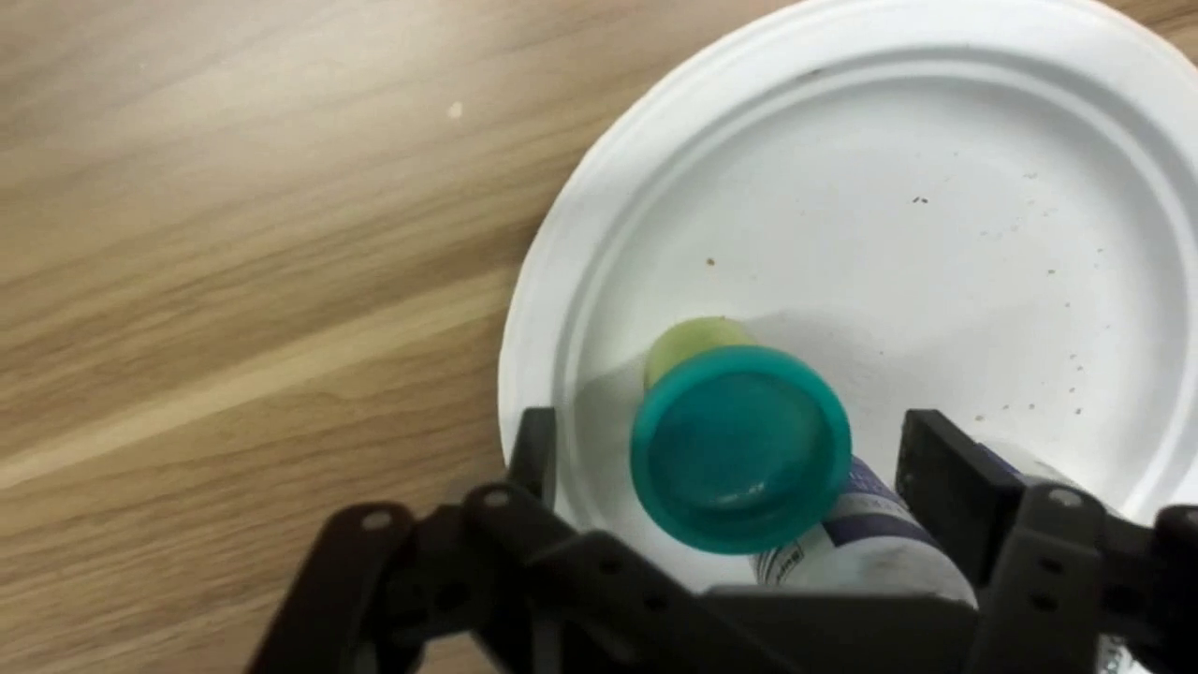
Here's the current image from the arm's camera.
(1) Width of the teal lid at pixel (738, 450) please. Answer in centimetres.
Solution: 5.2 cm
